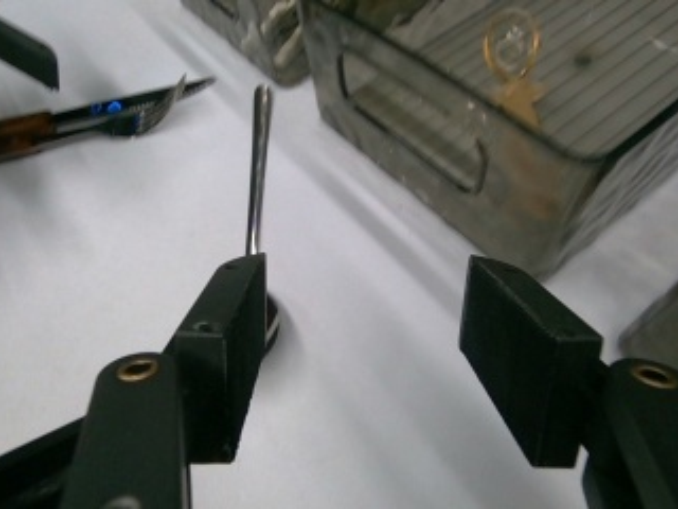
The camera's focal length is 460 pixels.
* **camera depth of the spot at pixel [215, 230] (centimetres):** 23.0
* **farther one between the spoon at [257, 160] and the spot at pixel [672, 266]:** spoon at [257, 160]
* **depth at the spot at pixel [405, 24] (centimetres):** 26.4
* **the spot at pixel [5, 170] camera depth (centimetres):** 27.6
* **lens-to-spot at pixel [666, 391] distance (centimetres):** 6.4
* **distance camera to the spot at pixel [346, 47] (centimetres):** 19.0
